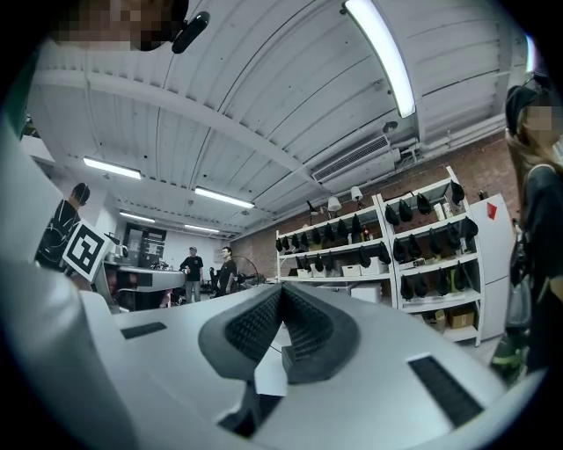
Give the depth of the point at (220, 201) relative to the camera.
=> 351.0 cm
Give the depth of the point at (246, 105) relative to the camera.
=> 131.6 cm
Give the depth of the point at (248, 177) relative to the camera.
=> 271.4 cm
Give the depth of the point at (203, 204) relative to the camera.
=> 360.5 cm
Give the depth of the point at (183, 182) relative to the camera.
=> 262.2 cm
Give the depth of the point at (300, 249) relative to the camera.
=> 262.6 cm
